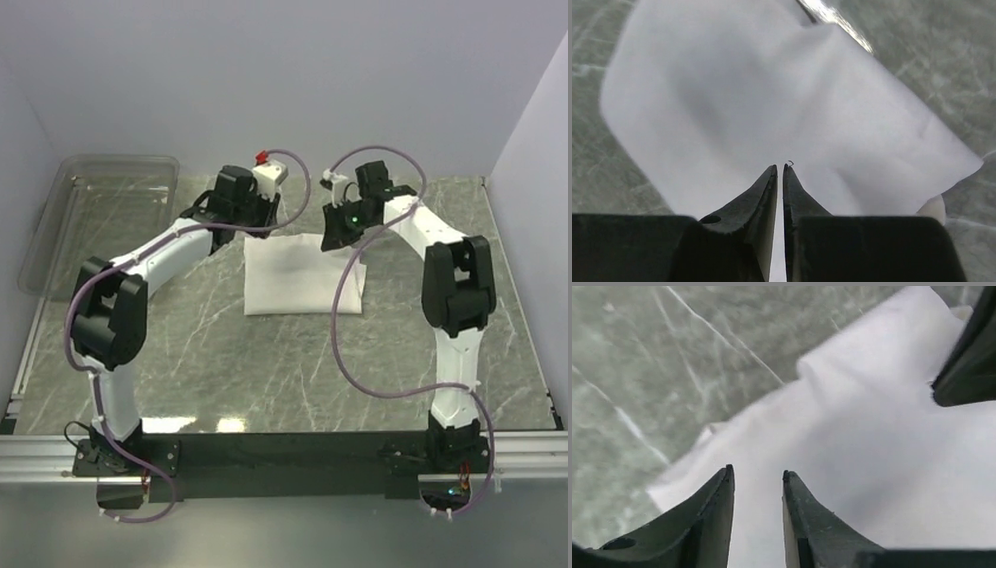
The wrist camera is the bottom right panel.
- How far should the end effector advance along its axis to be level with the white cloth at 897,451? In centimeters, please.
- That'd be 8.0 cm.
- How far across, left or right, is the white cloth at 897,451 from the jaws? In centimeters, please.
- 9.5 cm right, roughly.
